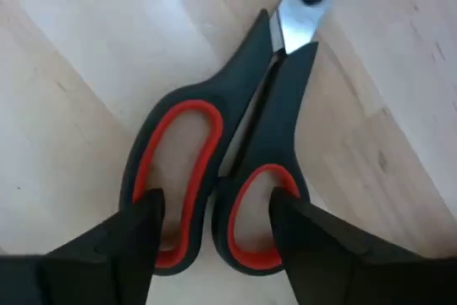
In the gripper frame, the vertical correction needed to align with the red-handled scissors @ [213, 195] is 0.5 cm up.
